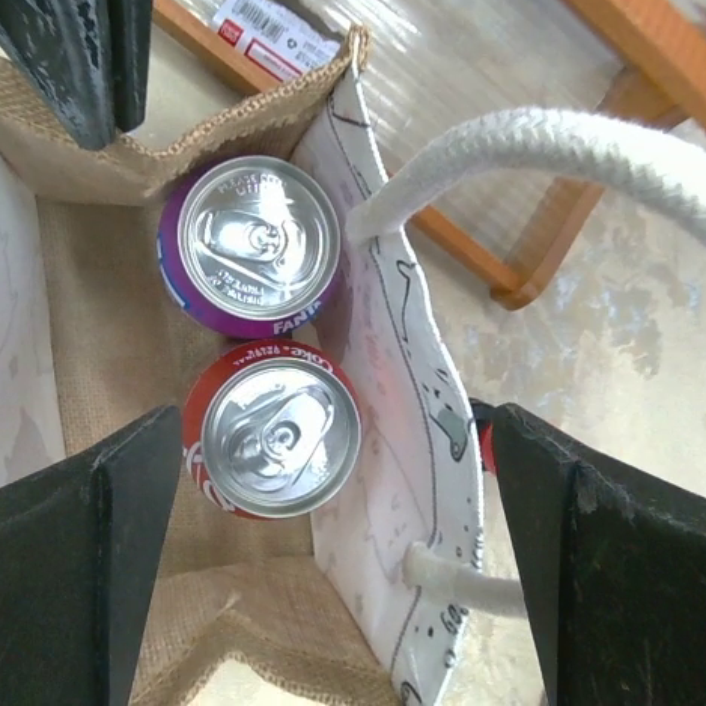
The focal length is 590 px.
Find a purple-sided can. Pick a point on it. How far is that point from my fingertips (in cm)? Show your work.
Where the fingertips would meet: pixel (336, 415), depth ~ 15.0 cm
Purple-sided can: pixel (249, 235), depth ~ 19.3 cm
Forward = object depth - fingertip depth = 19.3 - 15.0 = 4.3 cm
Right of the fingertips ~ -2.9 cm
Down from the fingertips ~ -5.4 cm
Distance = sqrt(forward**2 + right**2 + down**2) = sqrt(4.3**2 + (-2.9)**2 + (-5.4)**2) = 7.5 cm
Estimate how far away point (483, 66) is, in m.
0.342
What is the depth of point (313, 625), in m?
0.218
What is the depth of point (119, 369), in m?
0.289
